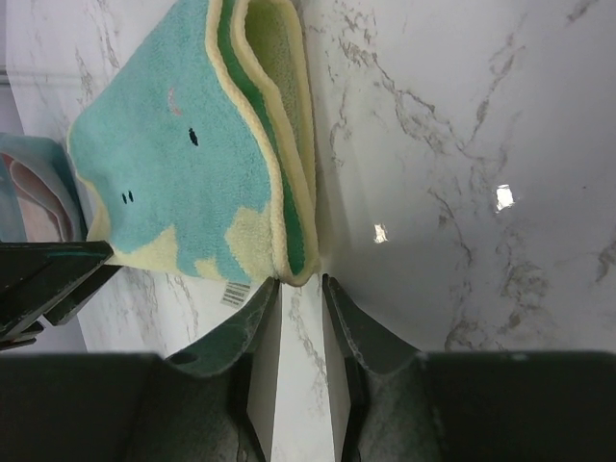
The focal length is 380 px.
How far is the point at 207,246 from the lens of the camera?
17.6cm

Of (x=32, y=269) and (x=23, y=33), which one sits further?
(x=23, y=33)

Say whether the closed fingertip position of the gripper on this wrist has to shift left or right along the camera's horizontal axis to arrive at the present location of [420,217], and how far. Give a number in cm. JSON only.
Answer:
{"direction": "right", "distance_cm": 3.7}

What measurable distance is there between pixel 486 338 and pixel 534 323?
0.01m

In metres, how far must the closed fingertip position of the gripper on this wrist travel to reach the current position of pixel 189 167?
0.08

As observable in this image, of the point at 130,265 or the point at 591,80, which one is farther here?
the point at 130,265

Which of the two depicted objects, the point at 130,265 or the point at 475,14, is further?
the point at 130,265

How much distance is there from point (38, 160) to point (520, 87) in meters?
0.51

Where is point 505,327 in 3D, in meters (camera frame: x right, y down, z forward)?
(0.055, 0.026, 0.103)

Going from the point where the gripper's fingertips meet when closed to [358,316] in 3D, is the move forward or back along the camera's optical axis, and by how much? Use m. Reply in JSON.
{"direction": "back", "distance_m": 0.049}

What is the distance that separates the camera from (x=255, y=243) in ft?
0.48

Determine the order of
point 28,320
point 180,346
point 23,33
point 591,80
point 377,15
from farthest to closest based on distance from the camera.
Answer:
point 23,33
point 180,346
point 28,320
point 377,15
point 591,80

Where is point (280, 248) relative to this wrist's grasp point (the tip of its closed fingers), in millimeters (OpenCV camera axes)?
(-7, -15, -14)

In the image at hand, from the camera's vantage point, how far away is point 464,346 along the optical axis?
0.11 meters

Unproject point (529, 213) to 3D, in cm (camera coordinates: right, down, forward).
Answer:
(5.5, -0.5, 9.3)

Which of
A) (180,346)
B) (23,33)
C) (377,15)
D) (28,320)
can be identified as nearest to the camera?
(377,15)

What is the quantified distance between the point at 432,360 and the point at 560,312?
0.243ft

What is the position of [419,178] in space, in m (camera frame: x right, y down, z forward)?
(0.034, -0.016, 0.113)

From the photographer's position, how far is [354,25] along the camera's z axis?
4.67 inches

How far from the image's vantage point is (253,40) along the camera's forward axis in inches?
5.42

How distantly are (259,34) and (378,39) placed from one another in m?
0.05

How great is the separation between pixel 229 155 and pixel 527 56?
0.11 m

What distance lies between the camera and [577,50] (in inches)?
3.12

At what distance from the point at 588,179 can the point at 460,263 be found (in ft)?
0.12

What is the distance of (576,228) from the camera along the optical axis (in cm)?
8.6

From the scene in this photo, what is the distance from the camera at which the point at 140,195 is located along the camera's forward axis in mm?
239

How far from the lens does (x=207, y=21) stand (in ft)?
0.42
